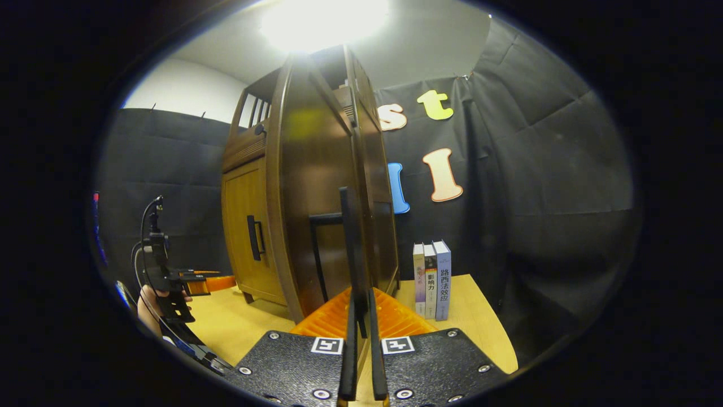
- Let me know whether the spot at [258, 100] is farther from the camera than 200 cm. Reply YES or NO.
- NO
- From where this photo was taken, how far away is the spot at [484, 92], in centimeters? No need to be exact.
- The camera is 57 cm from the spot at [484, 92].
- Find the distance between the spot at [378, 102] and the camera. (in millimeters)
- That's 1010 mm.
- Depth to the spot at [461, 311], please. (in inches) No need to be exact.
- Approximately 15 in.
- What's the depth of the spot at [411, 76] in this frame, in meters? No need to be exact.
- Somewhere near 0.92 m.
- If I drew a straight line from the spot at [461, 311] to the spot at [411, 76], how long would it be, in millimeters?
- Best guess: 1499 mm.
